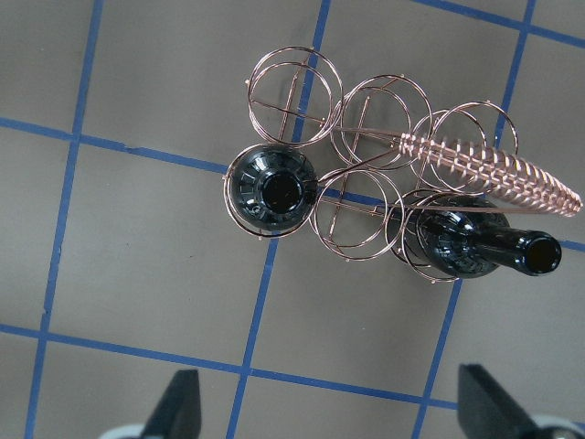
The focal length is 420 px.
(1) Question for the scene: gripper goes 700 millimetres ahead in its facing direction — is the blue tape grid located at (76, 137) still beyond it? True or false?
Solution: false
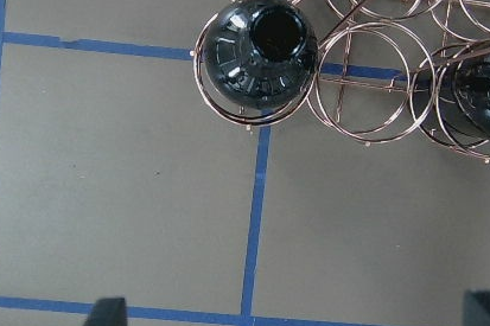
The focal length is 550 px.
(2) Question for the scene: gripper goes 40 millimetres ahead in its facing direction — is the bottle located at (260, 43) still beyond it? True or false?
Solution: true
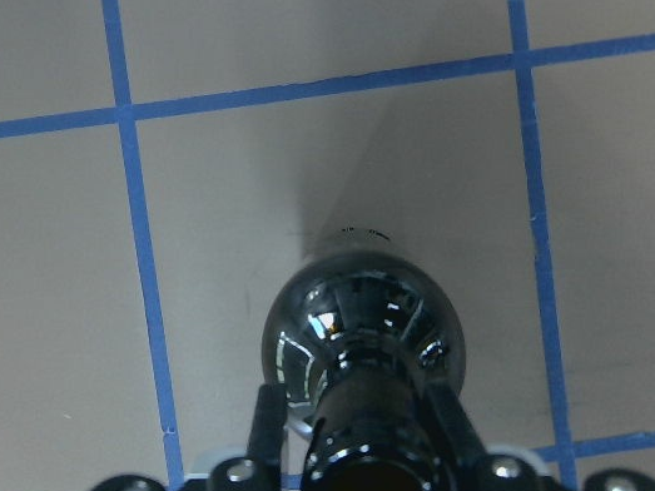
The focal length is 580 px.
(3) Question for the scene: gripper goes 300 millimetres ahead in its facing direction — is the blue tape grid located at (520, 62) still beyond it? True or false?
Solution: false
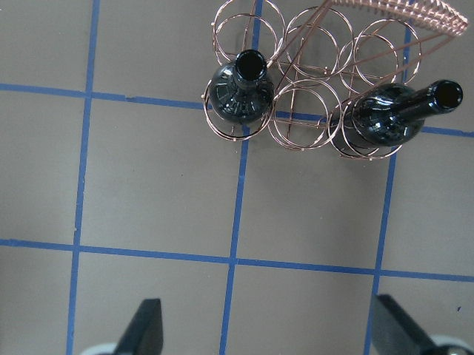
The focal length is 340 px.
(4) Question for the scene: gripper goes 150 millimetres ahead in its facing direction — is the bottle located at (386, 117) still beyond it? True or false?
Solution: true
